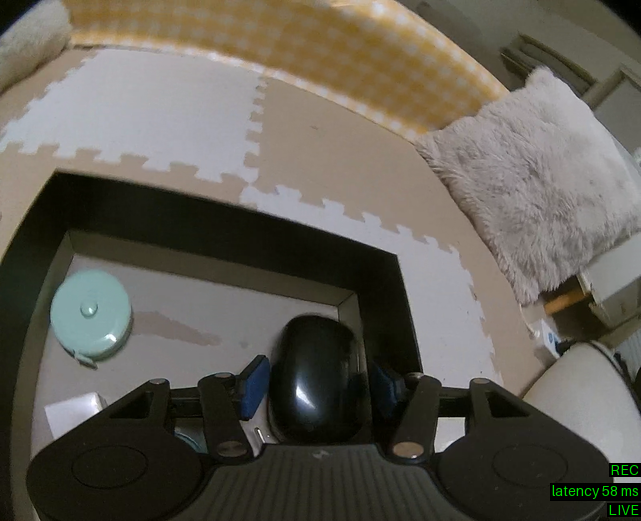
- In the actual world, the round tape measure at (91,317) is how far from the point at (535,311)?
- 62.4cm.
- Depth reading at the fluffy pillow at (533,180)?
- 36.2cm.
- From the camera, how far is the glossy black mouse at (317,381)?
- 14.8cm.
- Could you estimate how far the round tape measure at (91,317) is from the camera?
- 12.1cm.
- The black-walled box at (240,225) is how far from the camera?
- 14.5cm.
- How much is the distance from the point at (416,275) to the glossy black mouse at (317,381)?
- 18.9cm.
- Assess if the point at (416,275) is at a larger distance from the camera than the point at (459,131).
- No.
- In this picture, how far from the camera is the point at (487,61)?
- 121.5cm.
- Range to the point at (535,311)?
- 45.7cm.
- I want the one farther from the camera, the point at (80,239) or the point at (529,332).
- The point at (529,332).
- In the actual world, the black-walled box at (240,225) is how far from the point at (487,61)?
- 207.4cm.
